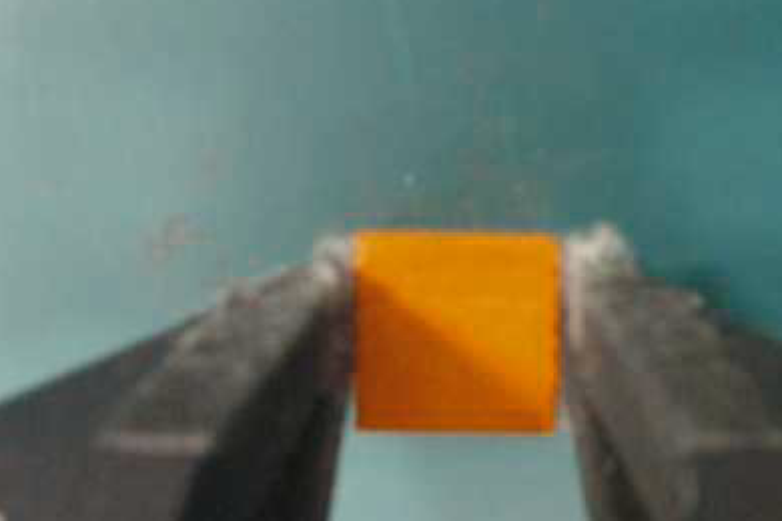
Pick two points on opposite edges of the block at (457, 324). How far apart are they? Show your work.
Real size ≈ 2.4 cm
Endpoints: (457, 233), (457, 431)
Size in pixels = 431 - 233 = 198 px
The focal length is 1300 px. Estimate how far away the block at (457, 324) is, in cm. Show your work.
Distance from the camera = focal length × real size / size in pixels = 1300 × 2.4 / 198 = 15.8 cm
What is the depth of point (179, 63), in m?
0.185
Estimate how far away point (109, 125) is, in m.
0.185
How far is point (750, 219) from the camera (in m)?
0.185
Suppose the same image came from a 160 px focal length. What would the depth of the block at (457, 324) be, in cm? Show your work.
Distance from the camera = focal length × real size / size in pixels = 160 × 2.4 / 198 = 1.9 cm
